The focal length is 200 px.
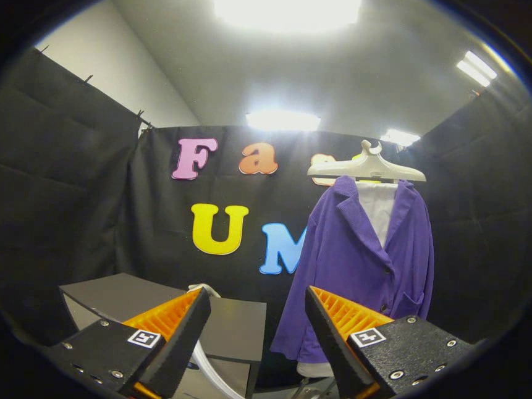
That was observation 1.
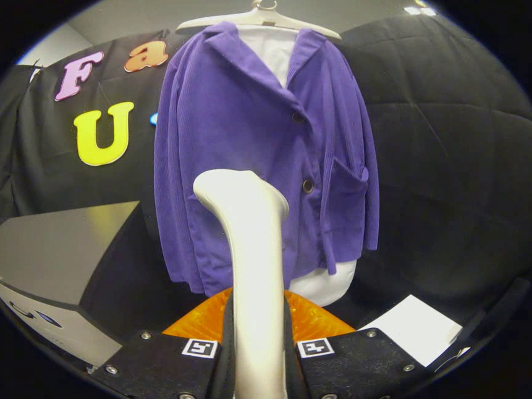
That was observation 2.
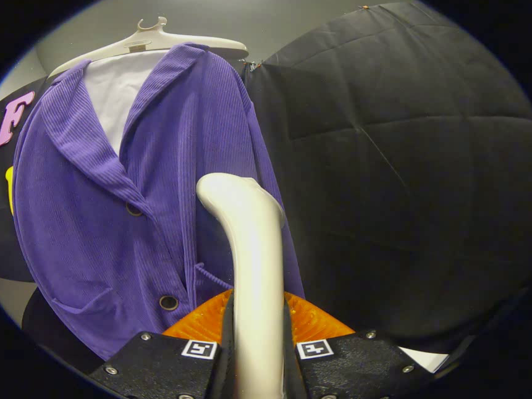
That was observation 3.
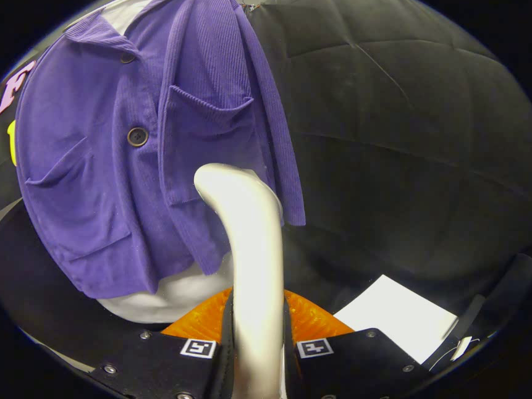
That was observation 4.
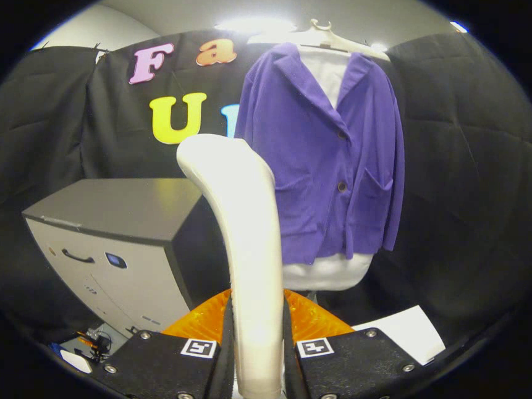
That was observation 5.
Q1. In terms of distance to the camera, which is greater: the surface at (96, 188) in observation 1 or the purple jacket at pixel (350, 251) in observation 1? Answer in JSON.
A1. {"answer": "surface at (96, 188) in observation 1"}

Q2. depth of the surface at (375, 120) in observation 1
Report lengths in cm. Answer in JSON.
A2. {"answer_cm": 233.4}

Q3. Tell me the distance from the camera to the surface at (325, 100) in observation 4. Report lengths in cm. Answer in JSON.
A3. {"answer_cm": 55.8}

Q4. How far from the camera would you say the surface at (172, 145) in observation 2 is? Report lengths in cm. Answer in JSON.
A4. {"answer_cm": 26.9}

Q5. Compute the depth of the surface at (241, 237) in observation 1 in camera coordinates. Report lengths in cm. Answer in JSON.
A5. {"answer_cm": 103.0}

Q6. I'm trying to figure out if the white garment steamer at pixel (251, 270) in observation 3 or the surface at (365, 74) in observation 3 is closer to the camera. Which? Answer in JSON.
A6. {"answer": "white garment steamer at pixel (251, 270) in observation 3"}

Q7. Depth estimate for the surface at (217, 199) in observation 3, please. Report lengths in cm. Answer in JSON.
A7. {"answer_cm": 15.1}

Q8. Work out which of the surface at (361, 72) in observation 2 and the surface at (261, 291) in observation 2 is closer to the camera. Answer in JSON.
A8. {"answer": "surface at (261, 291) in observation 2"}

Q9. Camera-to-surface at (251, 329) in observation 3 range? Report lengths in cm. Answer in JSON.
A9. {"answer_cm": 8.9}

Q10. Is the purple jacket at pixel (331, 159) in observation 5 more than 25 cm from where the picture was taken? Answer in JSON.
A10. {"answer": true}

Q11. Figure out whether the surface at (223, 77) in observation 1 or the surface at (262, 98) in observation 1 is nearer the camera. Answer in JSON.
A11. {"answer": "surface at (223, 77) in observation 1"}

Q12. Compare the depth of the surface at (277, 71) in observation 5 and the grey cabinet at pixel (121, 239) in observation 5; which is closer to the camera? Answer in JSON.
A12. {"answer": "grey cabinet at pixel (121, 239) in observation 5"}

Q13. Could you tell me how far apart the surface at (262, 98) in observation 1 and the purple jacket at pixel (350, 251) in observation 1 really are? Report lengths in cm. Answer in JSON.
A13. {"answer_cm": 231.4}

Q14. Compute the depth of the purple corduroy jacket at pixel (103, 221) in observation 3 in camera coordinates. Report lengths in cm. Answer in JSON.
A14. {"answer_cm": 15.3}

